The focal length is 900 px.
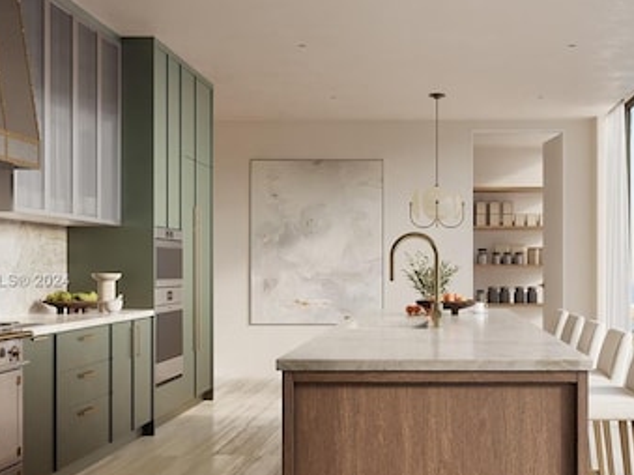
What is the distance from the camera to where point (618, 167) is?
8.77 metres

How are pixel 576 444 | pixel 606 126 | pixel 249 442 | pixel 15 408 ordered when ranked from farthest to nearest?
pixel 606 126, pixel 249 442, pixel 15 408, pixel 576 444

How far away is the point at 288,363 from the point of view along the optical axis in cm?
278

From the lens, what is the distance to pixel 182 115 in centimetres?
707

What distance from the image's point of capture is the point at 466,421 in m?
2.75

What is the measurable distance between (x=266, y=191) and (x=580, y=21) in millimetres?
4795

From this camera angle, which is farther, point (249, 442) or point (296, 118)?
point (296, 118)

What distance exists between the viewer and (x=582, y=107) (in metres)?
8.88

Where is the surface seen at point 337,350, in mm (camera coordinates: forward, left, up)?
(3047, -70, -381)

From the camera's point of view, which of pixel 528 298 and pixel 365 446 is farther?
pixel 528 298

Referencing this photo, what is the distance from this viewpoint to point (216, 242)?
1000 cm

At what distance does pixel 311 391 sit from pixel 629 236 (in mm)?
6542

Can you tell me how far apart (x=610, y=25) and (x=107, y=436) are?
4115 millimetres

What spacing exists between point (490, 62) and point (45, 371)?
4.11 meters

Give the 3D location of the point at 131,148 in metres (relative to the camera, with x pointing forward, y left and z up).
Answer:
(6.41, 1.25, 0.60)

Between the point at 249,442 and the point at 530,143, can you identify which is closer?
the point at 249,442

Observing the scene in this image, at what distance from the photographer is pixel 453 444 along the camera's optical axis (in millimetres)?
2755

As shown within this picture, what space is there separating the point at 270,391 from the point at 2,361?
14.8 feet

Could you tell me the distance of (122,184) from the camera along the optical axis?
6.40m

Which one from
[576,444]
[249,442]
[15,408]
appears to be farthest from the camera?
[249,442]

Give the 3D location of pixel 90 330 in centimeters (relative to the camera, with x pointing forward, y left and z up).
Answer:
(525, 126, -52)

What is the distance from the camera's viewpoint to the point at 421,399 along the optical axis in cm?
277

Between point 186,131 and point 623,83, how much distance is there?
3.75m
